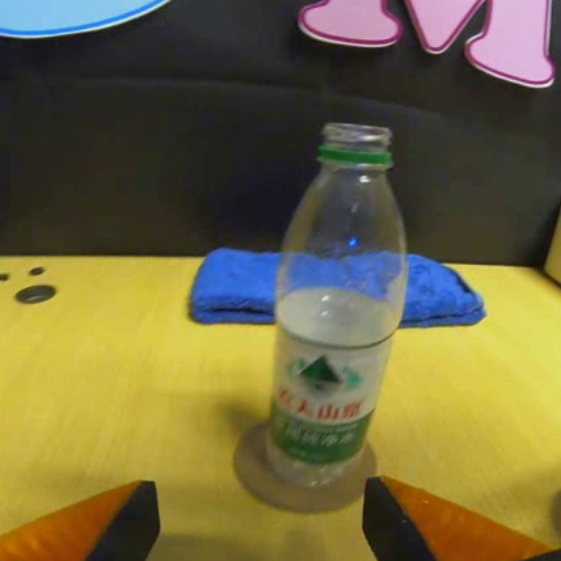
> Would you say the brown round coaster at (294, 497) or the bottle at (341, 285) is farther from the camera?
the brown round coaster
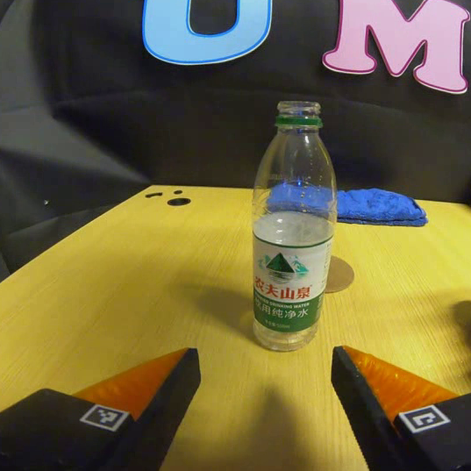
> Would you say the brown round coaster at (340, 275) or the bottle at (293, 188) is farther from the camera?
the brown round coaster
